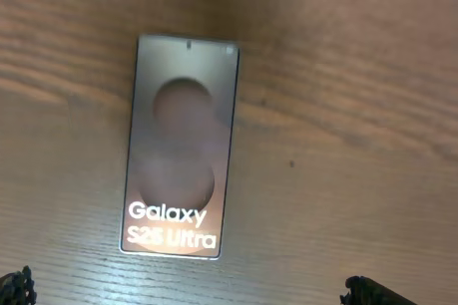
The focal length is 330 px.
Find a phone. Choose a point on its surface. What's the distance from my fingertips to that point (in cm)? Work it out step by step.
Where the fingertips would meet: pixel (195, 294), depth ≈ 9.5 cm
Phone: pixel (183, 106), depth ≈ 24.5 cm
Forward = object depth - fingertip depth = 24.5 - 9.5 = 15.0 cm
Right of the fingertips ≈ -1.1 cm
Down from the fingertips ≈ -8.9 cm
Straight-line distance = sqrt(forward^2 + right^2 + down^2) = sqrt(15.0^2 + (-1.1)^2 + (-8.9)^2) = 17.5 cm
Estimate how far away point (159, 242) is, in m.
0.244
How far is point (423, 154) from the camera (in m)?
0.271
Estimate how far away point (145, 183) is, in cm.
24.2
